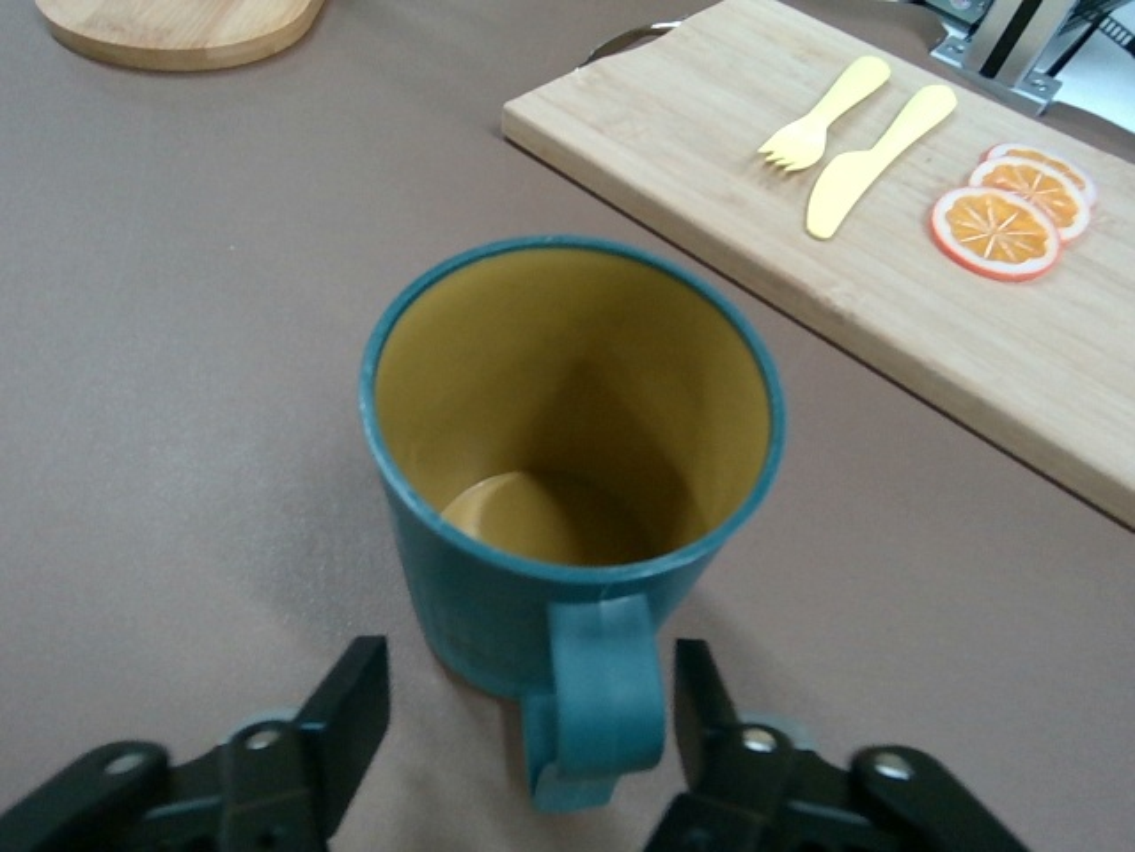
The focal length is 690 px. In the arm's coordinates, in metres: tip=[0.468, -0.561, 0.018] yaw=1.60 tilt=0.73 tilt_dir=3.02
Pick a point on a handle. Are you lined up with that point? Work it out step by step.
Handle: pixel (596, 705)
Spot straight below the gripper: (529, 693)
Offset right in the image ≈ 0.007 m
Offset up in the image ≈ -0.017 m
Image right, in the arm's axes = (cos(yaw), sin(yaw)) = (cos(1.60), sin(1.60)) = (-0.029, 1.000)
Image up, in the arm's axes = (-sin(yaw), cos(yaw)) = (-1.000, -0.029)
Move = offset right × image right + offset up × image up = 0.007 × (-0.029, 1.000) + (-0.017) × (-1.000, -0.029) = (0.017, 0.007) m
Goal = tip + move = (0.468, -0.561) + (0.017, 0.007) = (0.485, -0.554) m
Length of the move = √(0.017² + 0.007²) = 0.018 m
Lined up (within 0.02 m)? 0.018 < 0.02, so yes
